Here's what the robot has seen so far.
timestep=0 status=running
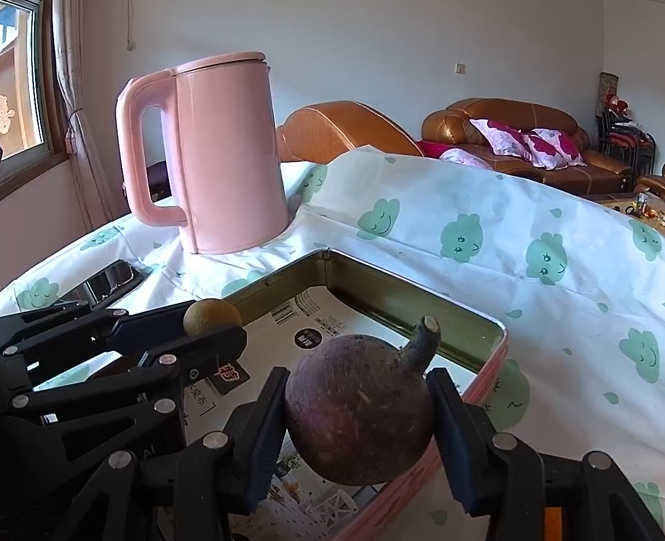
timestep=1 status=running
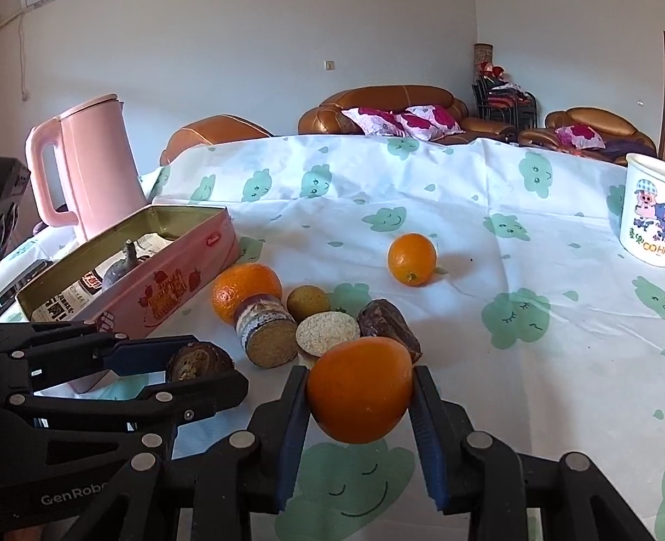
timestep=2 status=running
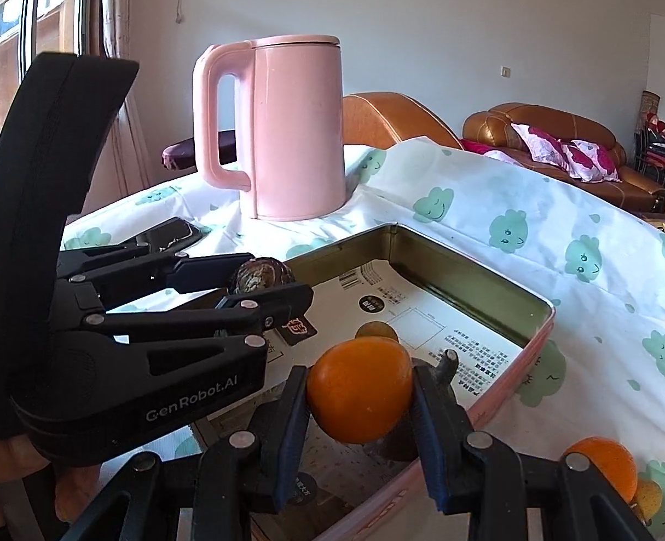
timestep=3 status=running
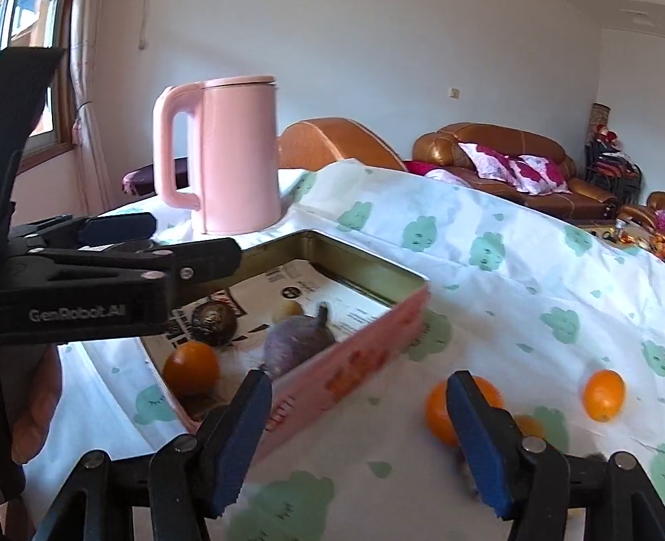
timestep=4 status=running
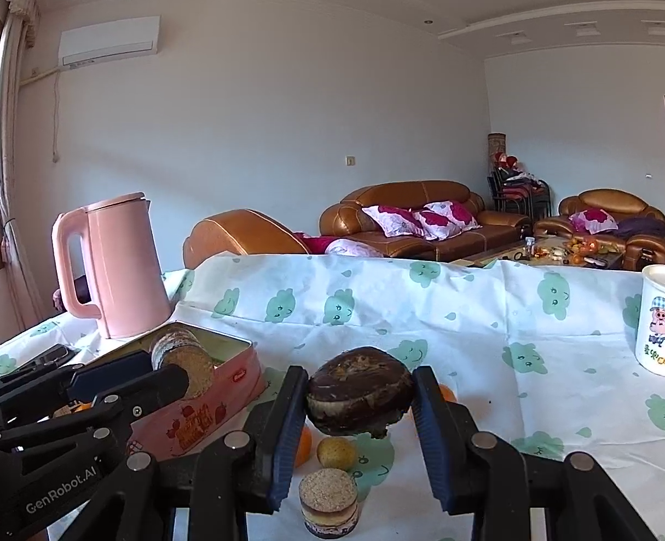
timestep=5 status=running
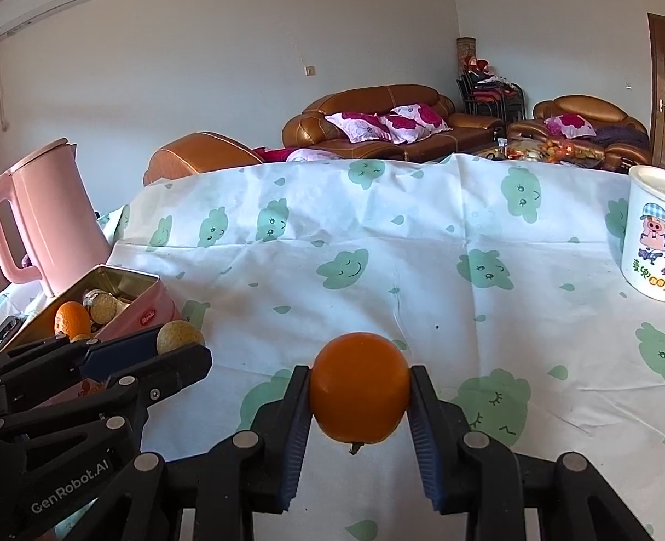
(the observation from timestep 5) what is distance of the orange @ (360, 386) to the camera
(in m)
0.100 m
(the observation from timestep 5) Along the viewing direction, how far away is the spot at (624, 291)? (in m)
0.204 m
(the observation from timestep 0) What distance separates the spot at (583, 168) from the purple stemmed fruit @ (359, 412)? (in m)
3.173 m
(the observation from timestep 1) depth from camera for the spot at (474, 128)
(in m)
3.012 m
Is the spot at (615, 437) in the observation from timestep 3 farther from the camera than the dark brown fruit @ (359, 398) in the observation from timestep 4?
Yes
